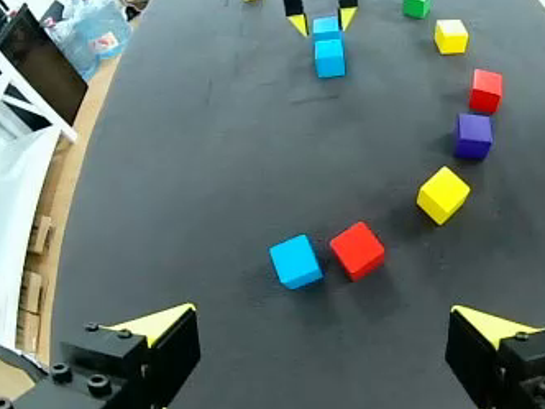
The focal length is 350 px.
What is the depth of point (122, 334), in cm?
7.3
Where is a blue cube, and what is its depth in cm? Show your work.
Pixel: (296, 263)
Edge pixels: (286, 240), (303, 284)
Span in pixels = sqrt((303 - 286)^2 + (284 - 240)^2) = 47 px
Actual span ≈ 3.6 cm
Distance from the camera = focal length * actual span / span in pixels = 350 * 3.6 / 47 = 26.8 cm
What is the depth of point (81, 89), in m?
1.621
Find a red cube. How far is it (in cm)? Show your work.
Pixel: (358, 250)
Edge pixels: (345, 230), (371, 269)
Span in pixels = sqrt((371 - 345)^2 + (269 - 230)^2) = 47 px
Actual span ≈ 3.6 cm
Distance from the camera = focal length * actual span / span in pixels = 350 * 3.6 / 47 = 26.8 cm
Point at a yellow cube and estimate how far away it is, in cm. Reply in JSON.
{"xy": [442, 194], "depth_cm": 26.1}
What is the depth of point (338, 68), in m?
0.363
